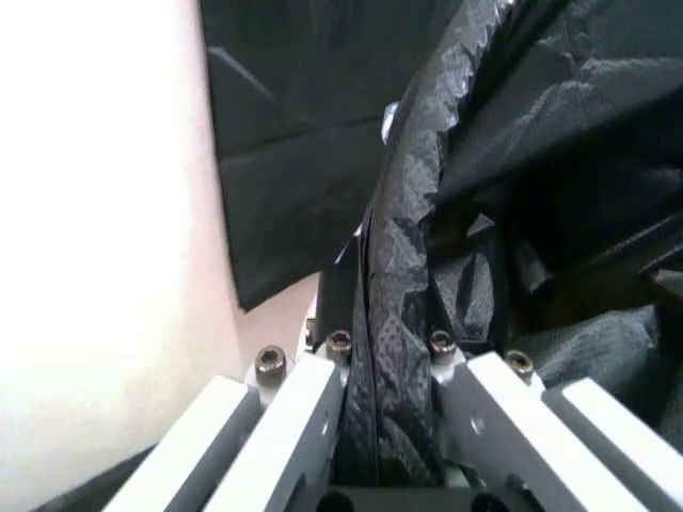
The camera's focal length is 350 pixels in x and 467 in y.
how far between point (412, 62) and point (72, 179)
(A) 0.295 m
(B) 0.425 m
(A) 0.295 m
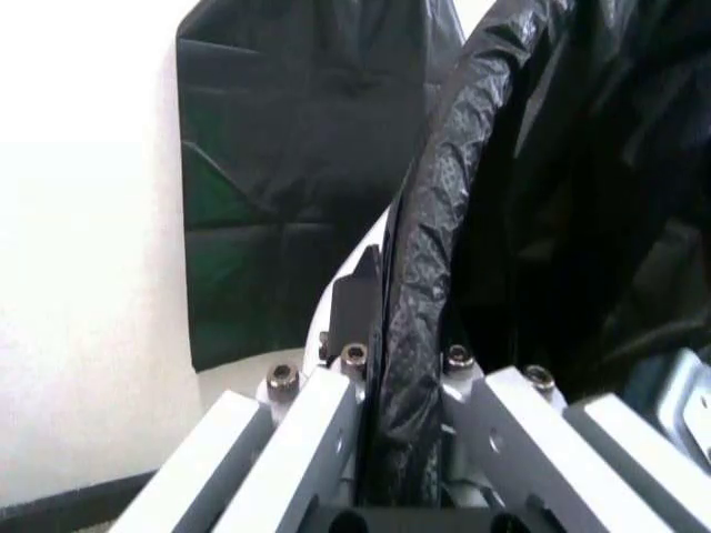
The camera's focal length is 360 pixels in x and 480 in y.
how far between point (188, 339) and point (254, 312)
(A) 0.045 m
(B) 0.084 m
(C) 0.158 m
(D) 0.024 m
(B) 0.084 m
